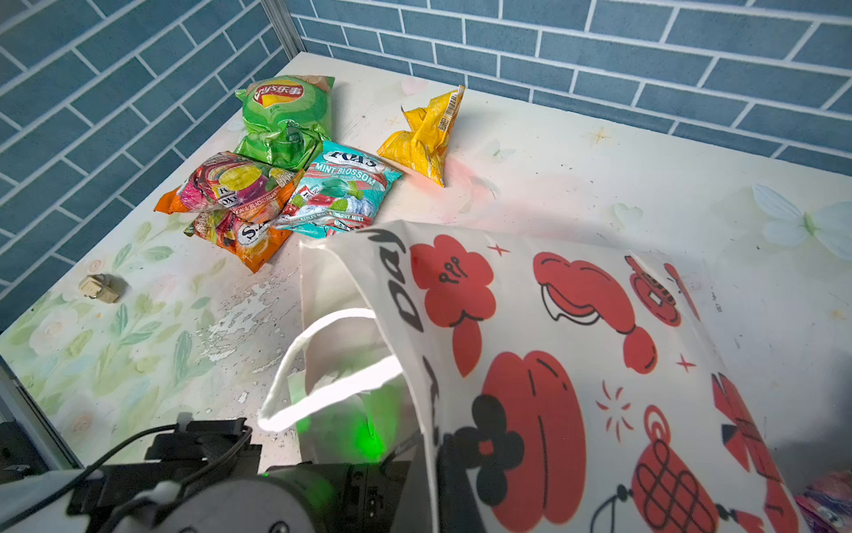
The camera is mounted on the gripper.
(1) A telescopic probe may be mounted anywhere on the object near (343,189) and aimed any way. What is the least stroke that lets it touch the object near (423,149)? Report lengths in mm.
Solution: 12mm
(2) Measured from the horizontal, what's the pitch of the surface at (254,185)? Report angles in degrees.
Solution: 37°
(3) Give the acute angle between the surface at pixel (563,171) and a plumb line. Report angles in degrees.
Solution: 90°
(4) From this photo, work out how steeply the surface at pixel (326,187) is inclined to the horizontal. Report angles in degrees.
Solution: 8°
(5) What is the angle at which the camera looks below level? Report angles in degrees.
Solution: 59°
